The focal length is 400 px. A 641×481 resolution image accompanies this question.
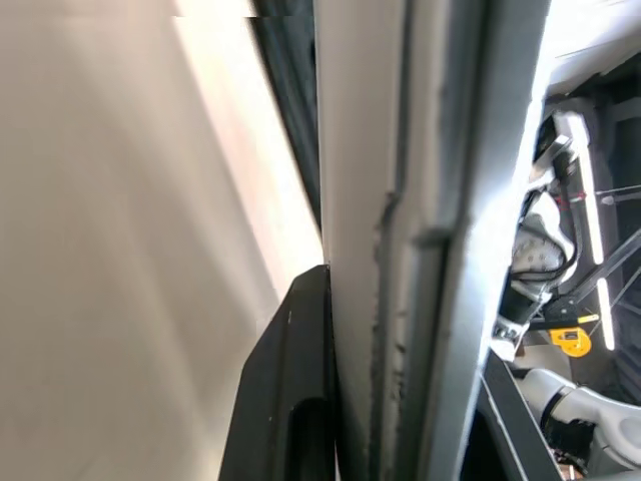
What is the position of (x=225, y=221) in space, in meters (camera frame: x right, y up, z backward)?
(-0.056, 0.011, -0.237)

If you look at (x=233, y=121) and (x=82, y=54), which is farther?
(x=233, y=121)

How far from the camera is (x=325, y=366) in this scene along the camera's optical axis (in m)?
0.061

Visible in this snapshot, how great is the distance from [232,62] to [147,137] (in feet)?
0.508

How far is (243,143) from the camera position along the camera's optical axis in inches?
11.60

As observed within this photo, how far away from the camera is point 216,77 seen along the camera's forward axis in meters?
0.274

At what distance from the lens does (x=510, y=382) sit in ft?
0.218

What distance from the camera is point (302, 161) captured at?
1.359 feet

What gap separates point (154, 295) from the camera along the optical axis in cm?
16.1

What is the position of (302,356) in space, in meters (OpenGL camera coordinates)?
(-0.003, -0.018, -0.063)

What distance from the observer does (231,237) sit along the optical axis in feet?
0.781

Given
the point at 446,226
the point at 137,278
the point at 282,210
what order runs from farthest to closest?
the point at 282,210, the point at 137,278, the point at 446,226

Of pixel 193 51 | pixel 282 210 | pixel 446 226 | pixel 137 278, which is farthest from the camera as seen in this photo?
pixel 282 210

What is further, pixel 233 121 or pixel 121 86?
pixel 233 121

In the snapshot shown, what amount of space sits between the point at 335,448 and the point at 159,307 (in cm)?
12.2

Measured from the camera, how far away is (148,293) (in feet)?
0.522

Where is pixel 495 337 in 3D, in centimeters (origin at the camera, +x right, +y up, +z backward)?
(19.9, -11.0, -44.4)

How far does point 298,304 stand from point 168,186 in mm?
144

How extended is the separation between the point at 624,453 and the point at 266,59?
497mm

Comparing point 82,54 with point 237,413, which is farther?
point 82,54

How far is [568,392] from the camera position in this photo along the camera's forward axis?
41.5 centimetres

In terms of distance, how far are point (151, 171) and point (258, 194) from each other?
120 millimetres

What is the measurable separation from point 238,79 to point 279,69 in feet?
0.275
